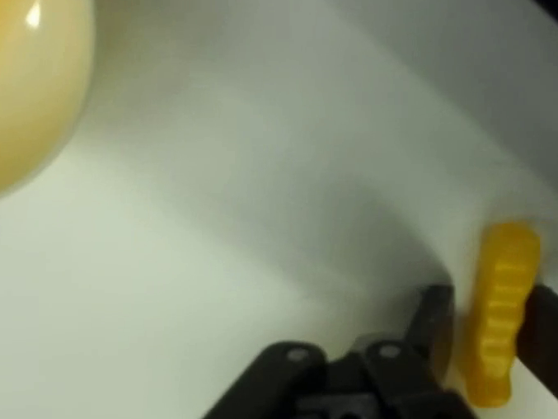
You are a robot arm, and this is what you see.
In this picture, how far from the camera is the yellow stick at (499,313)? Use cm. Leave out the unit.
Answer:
14.5
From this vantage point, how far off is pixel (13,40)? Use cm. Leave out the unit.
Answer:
14.4
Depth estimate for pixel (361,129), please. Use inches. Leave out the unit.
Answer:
5.9
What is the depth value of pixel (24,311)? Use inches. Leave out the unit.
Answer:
7.1
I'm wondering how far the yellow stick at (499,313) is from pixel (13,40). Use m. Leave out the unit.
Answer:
0.128
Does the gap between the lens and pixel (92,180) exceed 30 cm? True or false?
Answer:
False.
